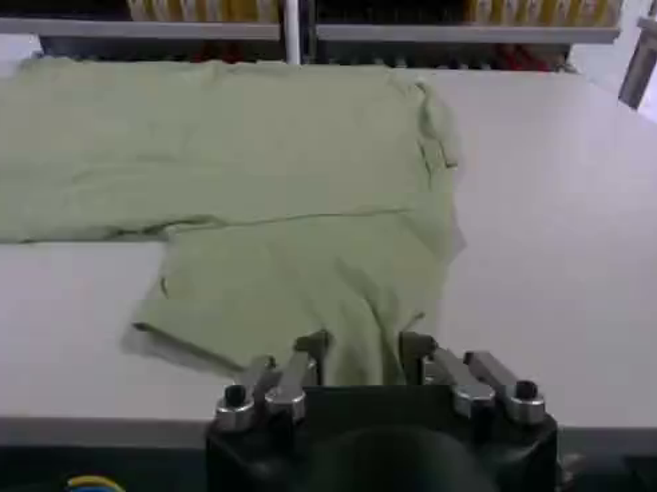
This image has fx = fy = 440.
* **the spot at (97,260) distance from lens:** 11.1 inches
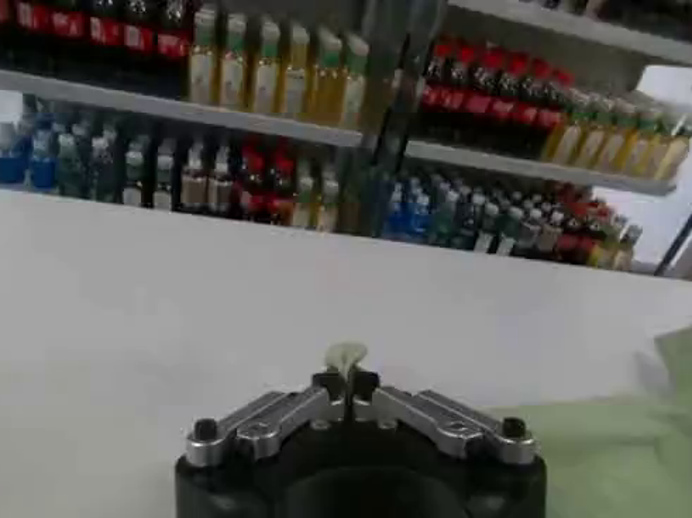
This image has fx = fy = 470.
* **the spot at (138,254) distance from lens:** 15.3 inches
